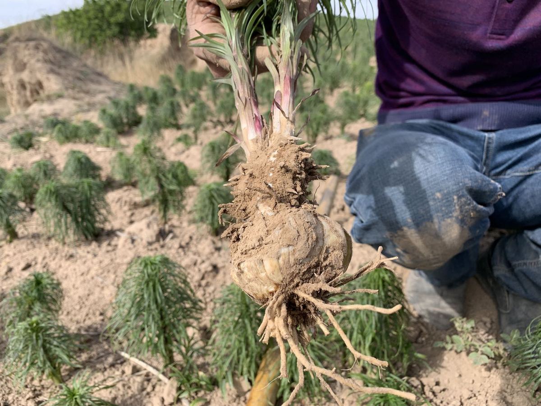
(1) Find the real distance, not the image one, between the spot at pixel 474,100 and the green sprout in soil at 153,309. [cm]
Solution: Best guess: 76.6 centimetres.
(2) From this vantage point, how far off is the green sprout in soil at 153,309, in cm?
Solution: About 90.4 centimetres.
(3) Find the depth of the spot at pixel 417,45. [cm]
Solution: It's 97.3 centimetres away.
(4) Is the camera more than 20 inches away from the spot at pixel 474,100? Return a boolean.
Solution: True
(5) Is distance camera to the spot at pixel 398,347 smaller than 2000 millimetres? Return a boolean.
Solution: True
